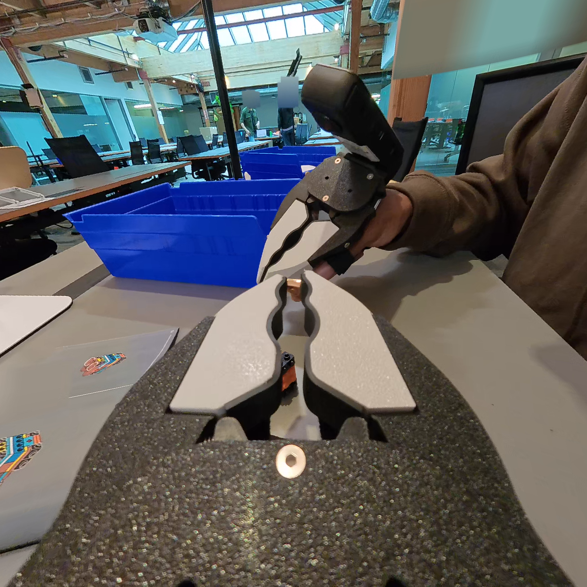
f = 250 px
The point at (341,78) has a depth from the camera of 14.9 centimeters.
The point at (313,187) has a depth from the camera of 23.8 centimeters.
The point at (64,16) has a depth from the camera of 440.0 centimeters.
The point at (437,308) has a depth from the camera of 27.3 centimeters.
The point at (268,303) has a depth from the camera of 10.2 centimeters.
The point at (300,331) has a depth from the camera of 25.9 centimeters.
